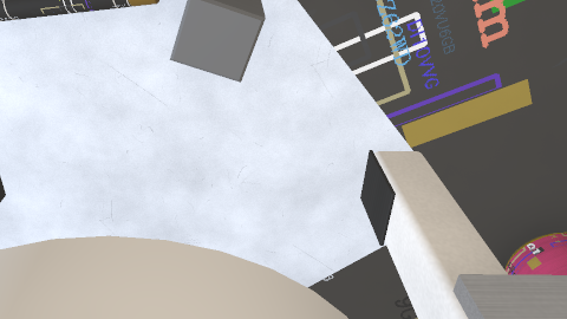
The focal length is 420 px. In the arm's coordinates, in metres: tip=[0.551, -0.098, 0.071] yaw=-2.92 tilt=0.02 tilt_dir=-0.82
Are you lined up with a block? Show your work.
Block: at (219, 30)
Spot straight below the gripper: (205, 50)
Gap right in the image ≈ 0.006 m
Gap up in the image ≈ 0.010 m
Image right, in the arm's axes = (cos(yaw), sin(yaw)) = (cos(-2.92), sin(-2.92)) = (-0.976, -0.220)
Image up, in the arm's axes = (-sin(yaw), cos(yaw)) = (0.220, -0.976)
Move = gap right × image right + gap up × image up = 0.006 × (-0.976, -0.220) + 0.010 × (0.220, -0.976) = (-0.004, -0.011) m
Goal = tip + move = (0.551, -0.098) + (-0.004, -0.011) = (0.547, -0.109) m
Distance to move = √((-0.004)² + (-0.011)²) = 0.012 m
Lined up (within 0.02 m)? 0.012 < 0.02, so yes
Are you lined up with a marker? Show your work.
Marker: at (36, 2)
Spot straight below the gripper: (205, 50)
Gap right in the image ≈ -0.090 m
Gap up in the image ≈ 0.015 m
Image right, in the arm's axes = (cos(yaw), sin(yaw)) = (cos(-2.92), sin(-2.92)) = (-0.976, -0.220)
Image up, in the arm's axes = (-sin(yaw), cos(yaw)) = (0.220, -0.976)
Move = gap right × image right + gap up × image up = -0.090 × (-0.976, -0.220) + 0.015 × (0.220, -0.976) = (0.091, 0.005) m
Goal = tip + move = (0.551, -0.098) + (0.091, 0.005) = (0.642, -0.093) m
Distance to move = √(0.091² + 0.005²) = 0.091 m
Lined up (within 0.02 m)? 0.091 ≥ 0.02, so no
